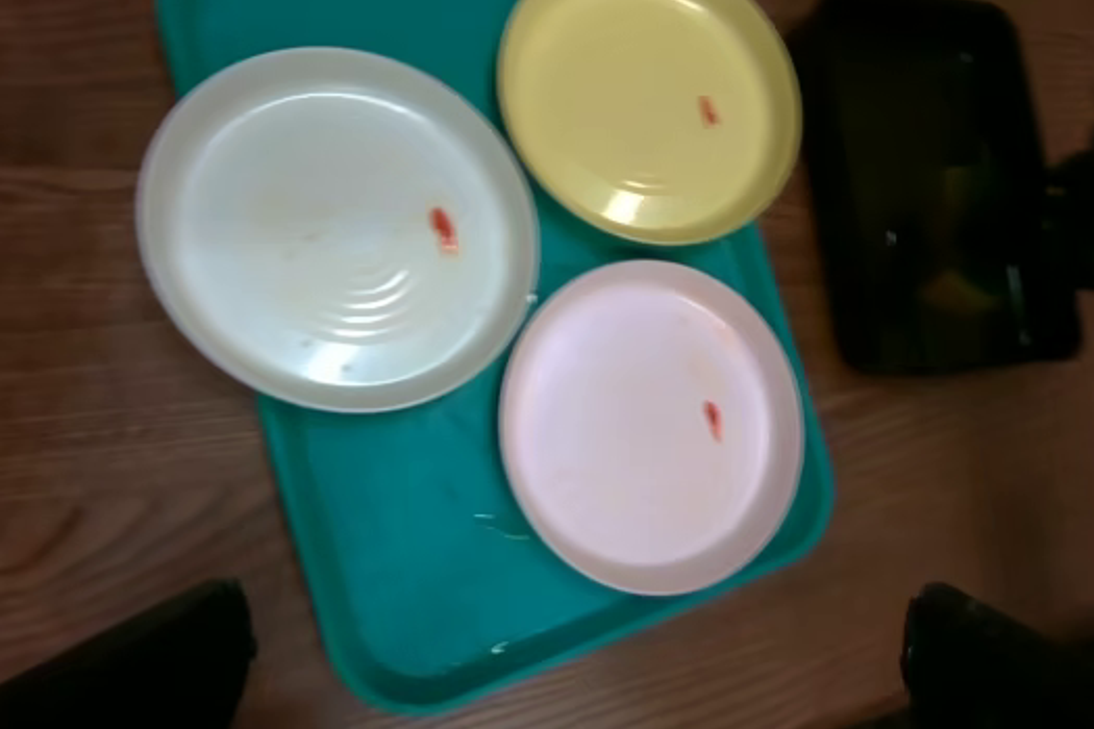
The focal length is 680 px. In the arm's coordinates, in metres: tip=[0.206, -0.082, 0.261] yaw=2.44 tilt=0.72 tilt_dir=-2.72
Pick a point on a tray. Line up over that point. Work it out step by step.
Tray: at (409, 580)
Going straight down, the gripper lands at: (388, 525)
Gap right in the picture ≈ 0.012 m
Gap up in the picture ≈ -0.027 m
Picture right, in the arm's axes = (cos(yaw), sin(yaw)) = (cos(2.44), sin(2.44)) = (-0.764, 0.645)
Picture up, in the arm's axes = (-sin(yaw), cos(yaw)) = (-0.645, -0.764)
Move = gap right × picture right + gap up × picture up = 0.012 × (-0.764, 0.645) + (-0.027) × (-0.645, -0.764) = (0.008, 0.028) m
New position = tip + move = (0.206, -0.082) + (0.008, 0.028) = (0.214, -0.054) m
Distance to move = √(0.008² + 0.028²) = 0.029 m
Lined up to begin with (within 0.02 m)? 0.029 ≥ 0.02, so no
